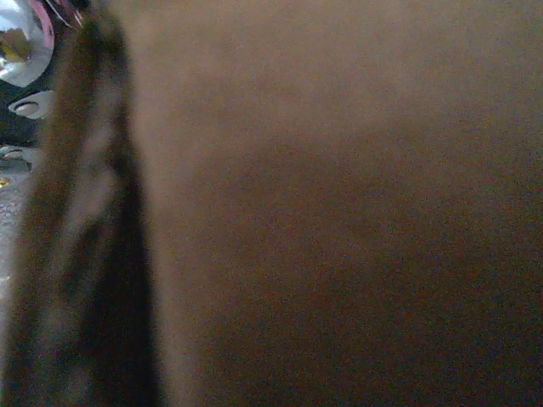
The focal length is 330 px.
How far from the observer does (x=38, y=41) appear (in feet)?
0.259

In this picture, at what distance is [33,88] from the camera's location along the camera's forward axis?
8.5cm

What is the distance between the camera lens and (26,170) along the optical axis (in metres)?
0.118

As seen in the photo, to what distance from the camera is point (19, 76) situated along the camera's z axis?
0.080m

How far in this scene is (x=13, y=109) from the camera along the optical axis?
0.293ft

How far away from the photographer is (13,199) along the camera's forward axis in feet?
0.461
